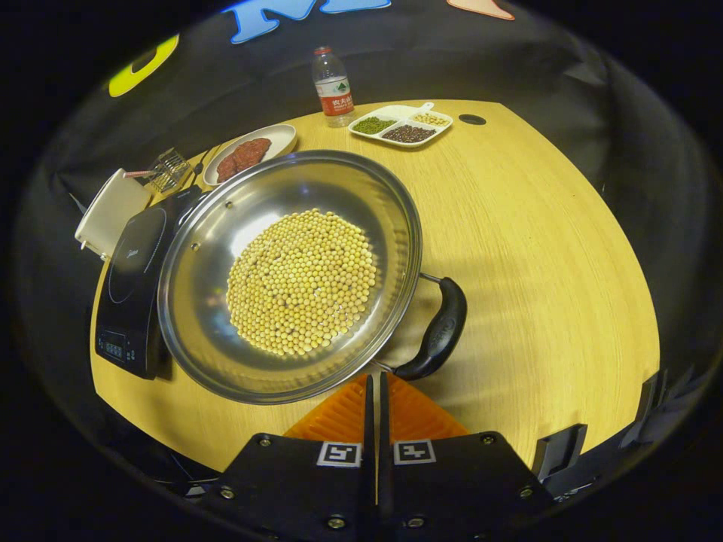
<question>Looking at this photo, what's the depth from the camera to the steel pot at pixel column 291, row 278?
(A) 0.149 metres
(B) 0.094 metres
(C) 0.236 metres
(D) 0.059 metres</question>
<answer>C</answer>
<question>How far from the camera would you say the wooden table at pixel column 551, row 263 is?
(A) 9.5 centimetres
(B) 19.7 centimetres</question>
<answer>B</answer>
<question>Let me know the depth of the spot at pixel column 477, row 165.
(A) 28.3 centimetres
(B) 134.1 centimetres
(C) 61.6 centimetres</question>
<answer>A</answer>
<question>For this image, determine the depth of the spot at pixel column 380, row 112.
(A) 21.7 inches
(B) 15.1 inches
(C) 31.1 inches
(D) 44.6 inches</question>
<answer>B</answer>
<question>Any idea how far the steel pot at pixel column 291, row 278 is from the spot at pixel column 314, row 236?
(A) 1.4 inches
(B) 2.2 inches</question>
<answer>B</answer>
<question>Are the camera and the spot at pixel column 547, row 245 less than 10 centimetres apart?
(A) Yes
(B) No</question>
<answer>B</answer>
